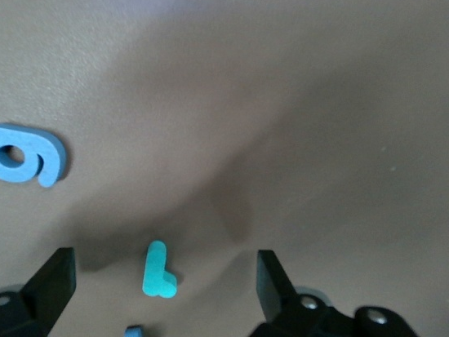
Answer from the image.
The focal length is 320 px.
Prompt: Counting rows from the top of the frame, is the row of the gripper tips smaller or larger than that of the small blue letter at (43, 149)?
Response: Larger

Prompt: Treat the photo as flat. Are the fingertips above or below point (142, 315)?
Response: Above

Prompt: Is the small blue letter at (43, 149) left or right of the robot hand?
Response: Left

